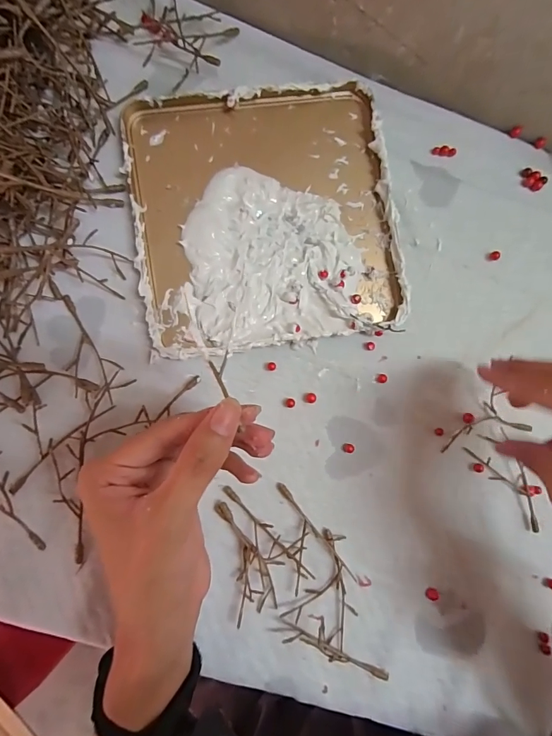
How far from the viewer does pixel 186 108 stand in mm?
302

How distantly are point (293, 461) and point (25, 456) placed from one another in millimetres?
185

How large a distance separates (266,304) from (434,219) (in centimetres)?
15.1

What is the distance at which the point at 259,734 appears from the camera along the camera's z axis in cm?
38.0

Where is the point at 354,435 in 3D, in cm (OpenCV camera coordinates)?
(5.9, 5.1, 30.3)

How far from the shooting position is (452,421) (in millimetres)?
308

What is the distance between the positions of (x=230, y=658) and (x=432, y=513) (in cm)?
17.6

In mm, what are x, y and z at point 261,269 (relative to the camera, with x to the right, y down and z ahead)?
(-11, -73, 299)

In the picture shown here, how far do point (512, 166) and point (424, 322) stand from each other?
16.7 centimetres

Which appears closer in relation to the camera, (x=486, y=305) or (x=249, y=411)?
(x=249, y=411)

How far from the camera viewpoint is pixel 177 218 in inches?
11.61

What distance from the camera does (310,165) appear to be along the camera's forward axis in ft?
1.013

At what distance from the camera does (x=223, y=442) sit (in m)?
0.195

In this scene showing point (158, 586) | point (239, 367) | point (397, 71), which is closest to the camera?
point (158, 586)

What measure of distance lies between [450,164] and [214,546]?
35.8cm

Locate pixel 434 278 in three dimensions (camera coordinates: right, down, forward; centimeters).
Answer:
(12.6, -7.1, 31.8)

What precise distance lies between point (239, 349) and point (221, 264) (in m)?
0.065

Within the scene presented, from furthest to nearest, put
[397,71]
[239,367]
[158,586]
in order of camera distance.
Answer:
[397,71], [239,367], [158,586]

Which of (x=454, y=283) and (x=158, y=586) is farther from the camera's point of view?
(x=454, y=283)

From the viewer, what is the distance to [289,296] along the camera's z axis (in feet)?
0.967

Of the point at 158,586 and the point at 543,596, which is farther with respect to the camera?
the point at 543,596

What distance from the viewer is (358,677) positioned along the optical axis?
286 millimetres

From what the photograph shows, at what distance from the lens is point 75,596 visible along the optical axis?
0.882 ft
